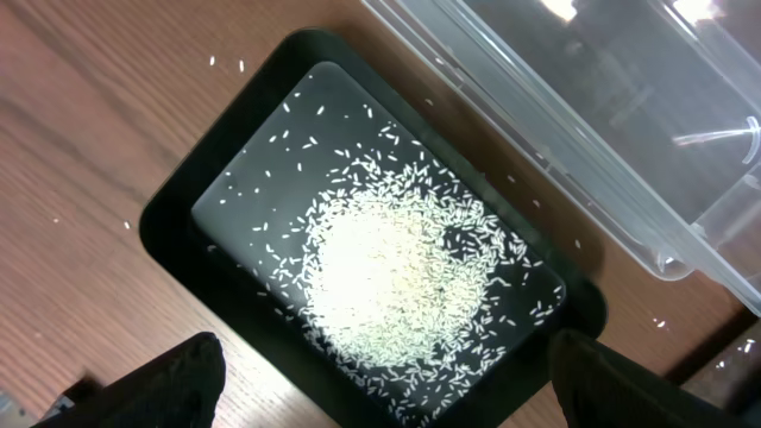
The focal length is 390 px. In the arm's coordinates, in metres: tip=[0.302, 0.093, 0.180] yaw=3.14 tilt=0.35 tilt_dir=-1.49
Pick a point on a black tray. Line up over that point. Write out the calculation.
Black tray: pixel (178, 245)
Going straight down, the gripper lands at: (390, 234)
Offset right in the image ≈ -0.151 m
Offset up in the image ≈ -0.008 m
Image right, in the arm's axes = (cos(yaw), sin(yaw)) = (cos(3.14), sin(3.14)) = (-1.000, 0.002)
Image up, in the arm's axes = (-sin(yaw), cos(yaw)) = (-0.002, -1.000)
Move = offset right × image right + offset up × image up = -0.151 × (-1.000, 0.002) + (-0.008) × (-0.002, -1.000) = (0.151, 0.008) m
Goal = tip + move = (0.302, 0.093) + (0.151, 0.008) = (0.453, 0.101) m
Distance to move = √(0.151² + 0.008²) = 0.151 m
Lined up before moving (within 0.02 m)? 0.151 ≥ 0.02, so no
